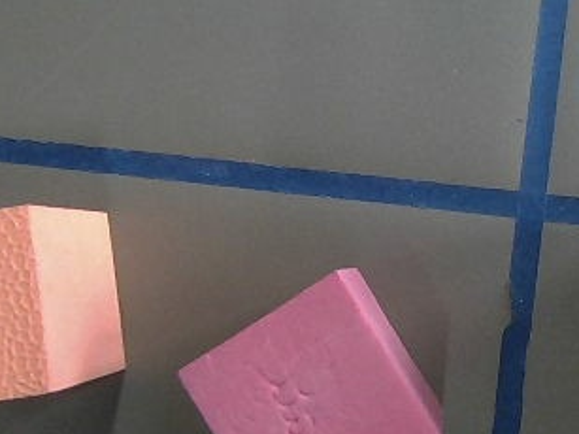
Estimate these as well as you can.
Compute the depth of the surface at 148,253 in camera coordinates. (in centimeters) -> Around 34.2cm
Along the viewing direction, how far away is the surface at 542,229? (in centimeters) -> Around 31.5cm
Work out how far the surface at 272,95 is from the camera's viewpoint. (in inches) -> Around 13.2in
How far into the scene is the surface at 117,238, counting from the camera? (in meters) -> Around 0.344m
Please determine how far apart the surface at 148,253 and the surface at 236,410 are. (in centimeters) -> Around 9.0cm
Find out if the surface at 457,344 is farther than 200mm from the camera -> Yep
